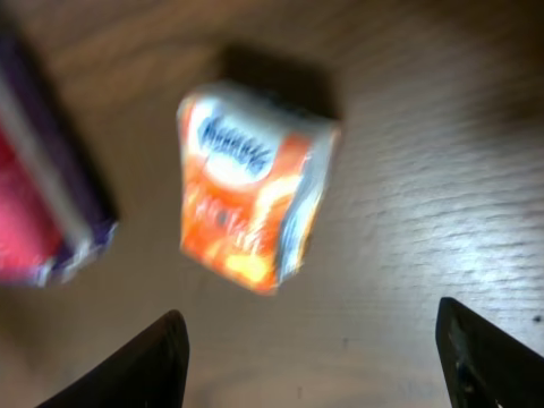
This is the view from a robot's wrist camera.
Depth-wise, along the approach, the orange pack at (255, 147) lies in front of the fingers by 5 centimeters.
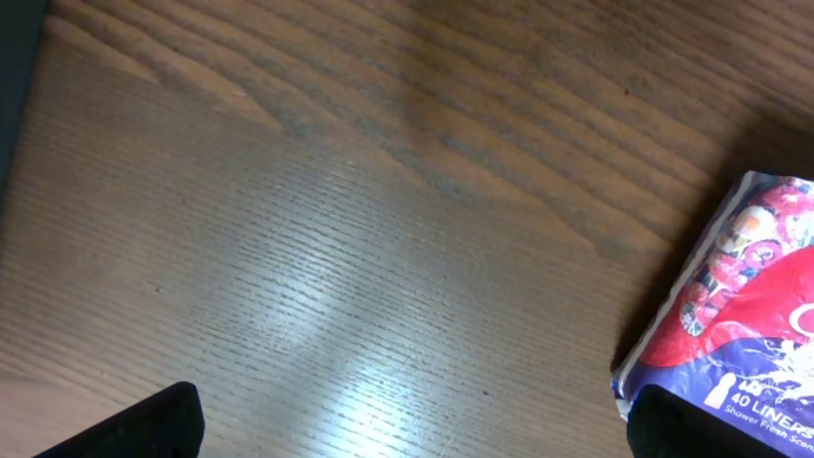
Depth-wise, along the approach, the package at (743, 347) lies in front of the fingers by 7 centimeters.
